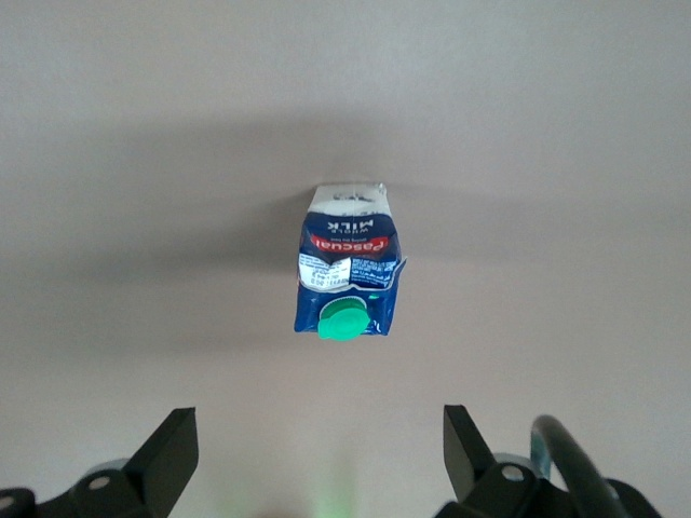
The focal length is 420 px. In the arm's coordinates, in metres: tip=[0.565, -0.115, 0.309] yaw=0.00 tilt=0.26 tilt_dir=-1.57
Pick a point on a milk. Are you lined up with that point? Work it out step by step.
Milk: at (346, 286)
Spot straight below the gripper: (329, 288)
Offset right in the picture ≈ 0.011 m
Offset up in the picture ≈ 0.000 m
Picture right, in the arm's axes = (cos(yaw), sin(yaw)) = (cos(0.00), sin(0.00)) = (1.000, 0.000)
Picture up, in the arm's axes = (-sin(yaw), cos(yaw)) = (0.000, 1.000)
Move = offset right × picture right + offset up × picture up = 0.011 × (1.000, 0.000) + 0.000 × (0.000, 1.000) = (0.011, 0.000) m
Target = tip + move = (0.565, -0.115) + (0.011, 0.000) = (0.576, -0.115) m
Length of the move = √(0.011² + 0.000²) = 0.011 m
Lined up (within 0.02 m)? 0.011 < 0.02, so yes
